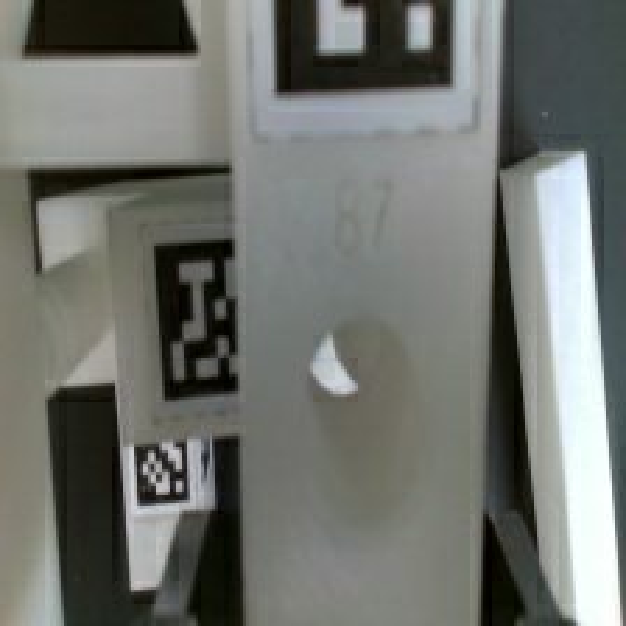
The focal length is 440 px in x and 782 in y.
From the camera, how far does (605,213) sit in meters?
0.20

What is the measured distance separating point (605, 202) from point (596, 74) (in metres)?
0.03

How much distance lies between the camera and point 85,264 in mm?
117

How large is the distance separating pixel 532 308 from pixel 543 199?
0.03 metres

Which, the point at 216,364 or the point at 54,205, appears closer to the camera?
the point at 216,364

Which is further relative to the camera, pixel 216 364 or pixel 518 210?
pixel 518 210

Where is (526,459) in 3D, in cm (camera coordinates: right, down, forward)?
(10.2, 4.1, 21.5)

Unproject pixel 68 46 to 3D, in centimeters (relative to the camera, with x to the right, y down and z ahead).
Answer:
(-10.4, -6.2, 18.5)

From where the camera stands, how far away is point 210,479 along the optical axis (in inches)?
7.71

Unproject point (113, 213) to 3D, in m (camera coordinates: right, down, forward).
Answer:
(-0.046, -0.012, 0.099)

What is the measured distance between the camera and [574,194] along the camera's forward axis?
0.562 feet

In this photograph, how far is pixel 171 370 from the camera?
0.339 feet

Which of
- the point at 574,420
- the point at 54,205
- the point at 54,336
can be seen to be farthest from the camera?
the point at 574,420

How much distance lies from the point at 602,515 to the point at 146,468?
0.626 ft

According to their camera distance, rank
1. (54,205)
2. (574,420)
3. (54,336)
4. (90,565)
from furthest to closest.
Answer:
(90,565), (574,420), (54,205), (54,336)

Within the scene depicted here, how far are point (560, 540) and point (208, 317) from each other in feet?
0.56

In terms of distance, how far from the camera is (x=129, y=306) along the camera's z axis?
0.10 m

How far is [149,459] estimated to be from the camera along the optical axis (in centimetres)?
17.7

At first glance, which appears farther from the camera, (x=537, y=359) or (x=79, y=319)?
(x=537, y=359)

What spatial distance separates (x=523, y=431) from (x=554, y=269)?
5.8cm

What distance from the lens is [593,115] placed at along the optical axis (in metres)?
0.20

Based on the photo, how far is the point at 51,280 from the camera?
10.4cm

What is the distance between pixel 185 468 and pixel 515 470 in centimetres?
15.4
